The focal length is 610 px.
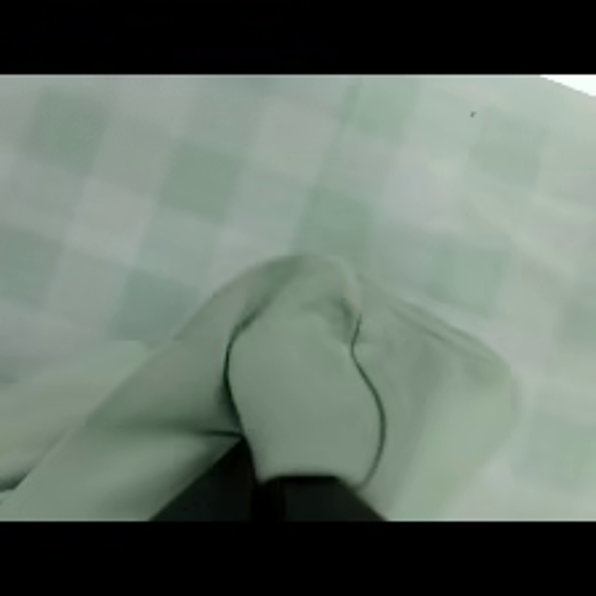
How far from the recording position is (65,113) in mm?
342

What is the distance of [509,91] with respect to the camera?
1.188 ft

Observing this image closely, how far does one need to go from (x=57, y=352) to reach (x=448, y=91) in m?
0.27

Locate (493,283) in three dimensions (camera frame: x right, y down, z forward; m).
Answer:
(0.136, -0.028, 0.354)

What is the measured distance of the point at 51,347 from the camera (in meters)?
0.33

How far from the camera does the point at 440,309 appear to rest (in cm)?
35.2

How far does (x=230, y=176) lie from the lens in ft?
1.14

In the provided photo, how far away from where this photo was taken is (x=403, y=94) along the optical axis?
359 mm

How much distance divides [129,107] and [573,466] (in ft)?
1.07

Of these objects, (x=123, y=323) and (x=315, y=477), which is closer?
(x=315, y=477)

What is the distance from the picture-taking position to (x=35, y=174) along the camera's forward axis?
0.34 metres

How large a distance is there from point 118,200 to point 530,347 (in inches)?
9.87

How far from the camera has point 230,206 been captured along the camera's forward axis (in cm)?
34.6

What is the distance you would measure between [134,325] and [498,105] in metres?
0.25

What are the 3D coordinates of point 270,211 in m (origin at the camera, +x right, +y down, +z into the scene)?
(0.007, -0.069, 0.347)

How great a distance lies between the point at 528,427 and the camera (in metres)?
0.35

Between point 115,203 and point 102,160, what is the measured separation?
0.03 metres

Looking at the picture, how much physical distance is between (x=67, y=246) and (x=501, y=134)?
259mm

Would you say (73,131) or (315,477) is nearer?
(315,477)

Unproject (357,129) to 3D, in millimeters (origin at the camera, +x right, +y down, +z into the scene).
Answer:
(58, -119, 356)

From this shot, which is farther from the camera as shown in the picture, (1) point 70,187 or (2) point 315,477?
(1) point 70,187
